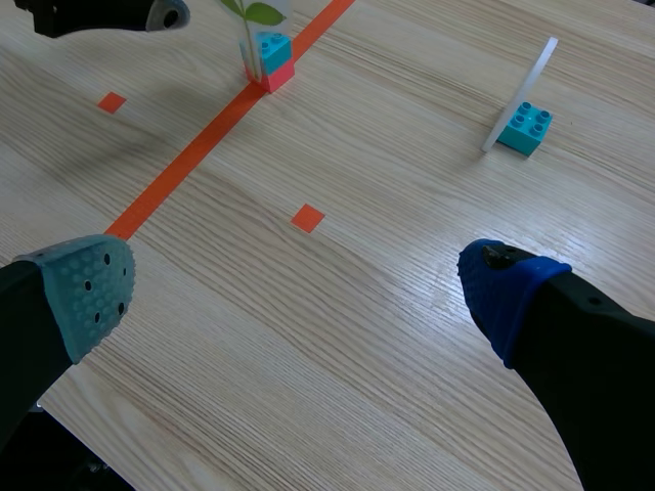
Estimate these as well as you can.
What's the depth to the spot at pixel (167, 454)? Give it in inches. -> Close to 9.8 inches.
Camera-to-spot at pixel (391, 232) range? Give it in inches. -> Depth: 12.3 inches.
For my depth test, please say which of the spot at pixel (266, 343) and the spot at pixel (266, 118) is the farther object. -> the spot at pixel (266, 118)
